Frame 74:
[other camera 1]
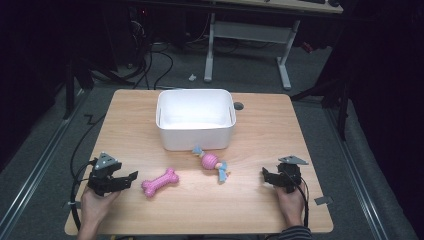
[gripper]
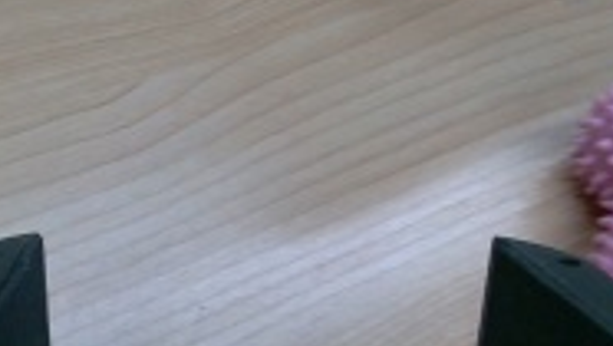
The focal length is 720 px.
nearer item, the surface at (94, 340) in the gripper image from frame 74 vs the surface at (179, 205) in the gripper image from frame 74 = surface at (94, 340) in the gripper image from frame 74
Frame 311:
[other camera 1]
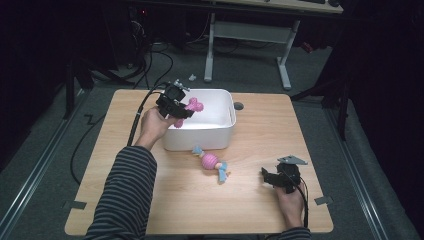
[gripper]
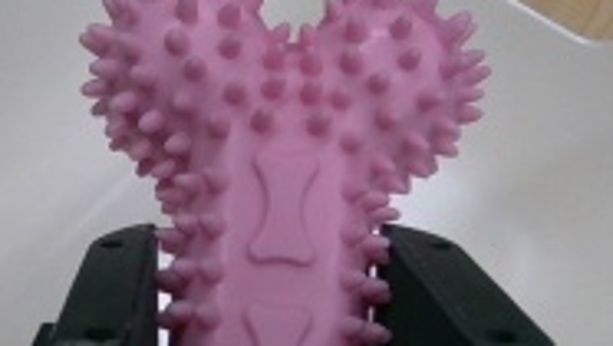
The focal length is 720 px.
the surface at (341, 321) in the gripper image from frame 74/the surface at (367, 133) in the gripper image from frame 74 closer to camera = surface at (341, 321) in the gripper image from frame 74
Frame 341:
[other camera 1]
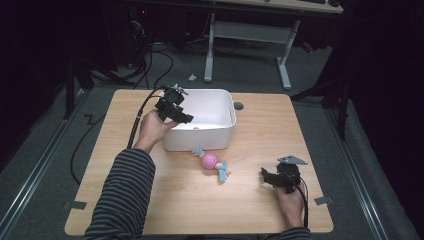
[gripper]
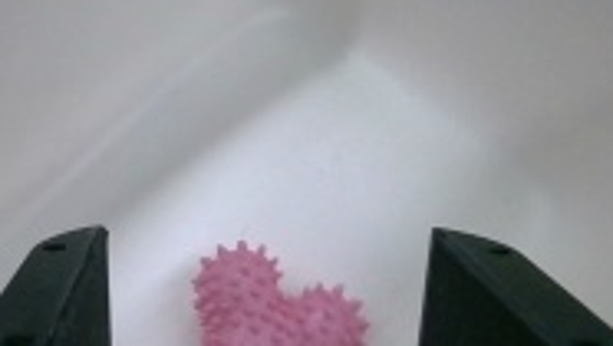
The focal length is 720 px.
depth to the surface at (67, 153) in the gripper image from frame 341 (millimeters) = 250
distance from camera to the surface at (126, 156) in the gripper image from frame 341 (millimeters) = 262
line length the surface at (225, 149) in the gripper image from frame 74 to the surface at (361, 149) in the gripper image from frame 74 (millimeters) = 37
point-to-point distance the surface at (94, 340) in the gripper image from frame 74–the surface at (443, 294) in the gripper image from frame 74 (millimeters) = 85
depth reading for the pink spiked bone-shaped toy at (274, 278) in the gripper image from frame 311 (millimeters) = 80
